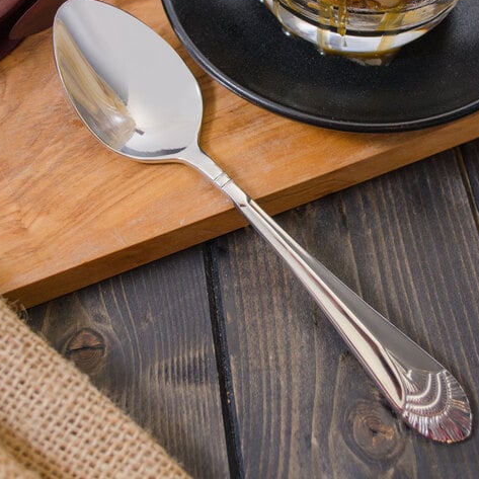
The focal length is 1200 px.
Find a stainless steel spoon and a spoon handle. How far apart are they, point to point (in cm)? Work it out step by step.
Stainless steel spoon: pixel (169, 132), depth ~ 37.2 cm
Spoon handle: pixel (366, 330), depth ~ 34.1 cm
Difference in the image plane ~ 8.2 cm
Depth difference = 37.2 - 34.1 = 3.1 cm
Distance = sqrt(difference in the image plane**2 + depth difference**2) = sqrt(8.2**2 + 3.1**2) = 8.8 cm
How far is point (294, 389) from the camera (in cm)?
34.8
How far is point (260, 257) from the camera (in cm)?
37.2
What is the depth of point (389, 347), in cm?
33.9
